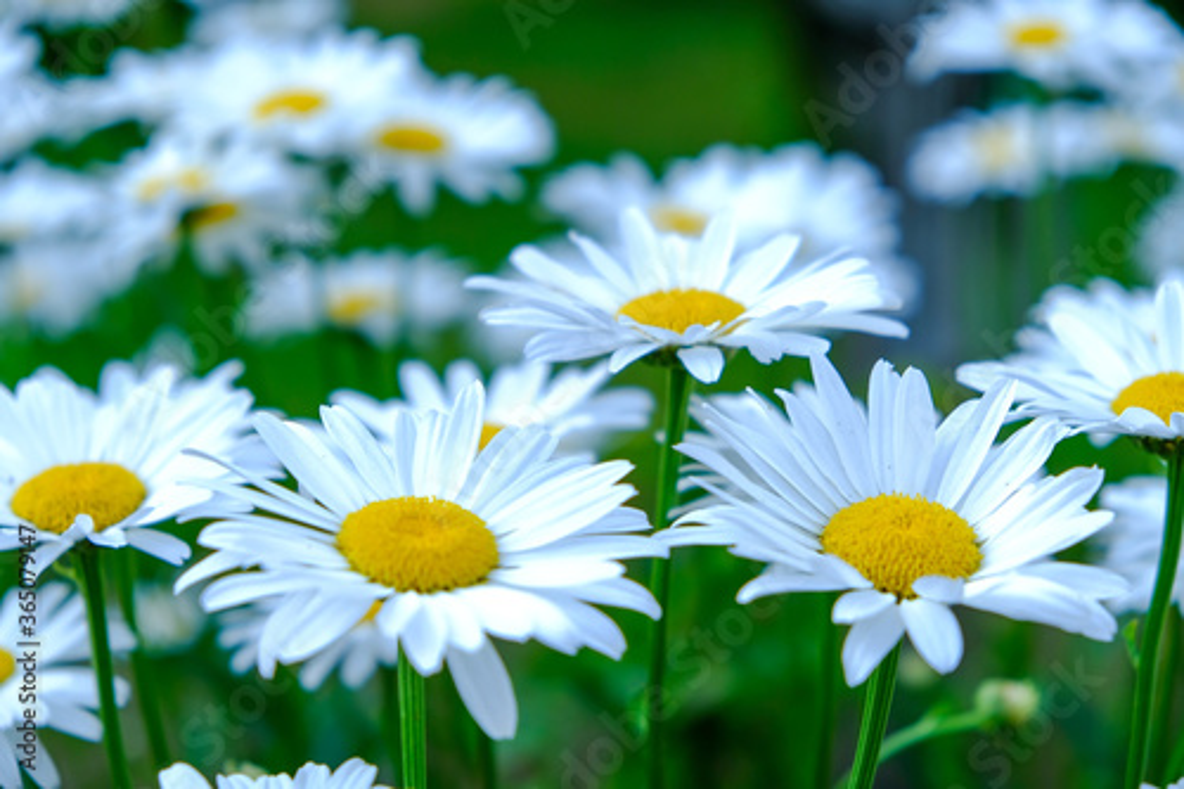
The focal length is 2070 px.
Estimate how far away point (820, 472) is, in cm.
32.2
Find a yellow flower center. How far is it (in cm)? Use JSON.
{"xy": [417, 543], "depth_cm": 29.8}
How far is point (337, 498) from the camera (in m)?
0.31
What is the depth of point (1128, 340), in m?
0.36
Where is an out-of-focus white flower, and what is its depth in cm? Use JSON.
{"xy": [219, 200], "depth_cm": 56.6}
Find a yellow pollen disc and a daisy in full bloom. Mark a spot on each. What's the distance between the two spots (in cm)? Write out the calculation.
Yellow pollen disc: at (903, 541), depth ~ 30.1 cm
Daisy in full bloom: at (429, 546), depth ~ 29.8 cm
Offset across the image ~ 6.9 cm
Depth offset = 30.1 - 29.8 = 0.3 cm
Straight-line distance = sqrt(offset across the image**2 + depth offset**2) = sqrt(6.9**2 + 0.3**2) = 6.9 cm
